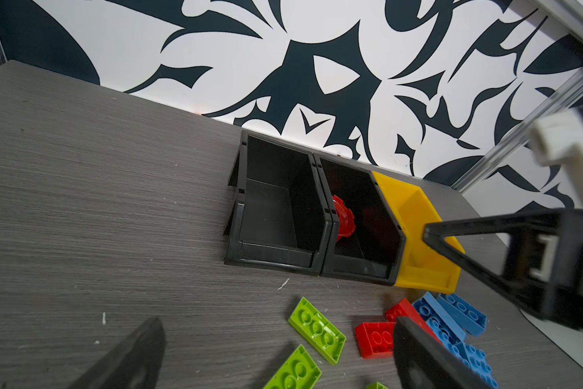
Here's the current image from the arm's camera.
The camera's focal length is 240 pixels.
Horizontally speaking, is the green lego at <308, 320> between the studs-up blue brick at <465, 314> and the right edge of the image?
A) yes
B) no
B)
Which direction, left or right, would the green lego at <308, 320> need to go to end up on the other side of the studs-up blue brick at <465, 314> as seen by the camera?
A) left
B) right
B)
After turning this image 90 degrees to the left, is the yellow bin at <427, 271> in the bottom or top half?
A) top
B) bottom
A)
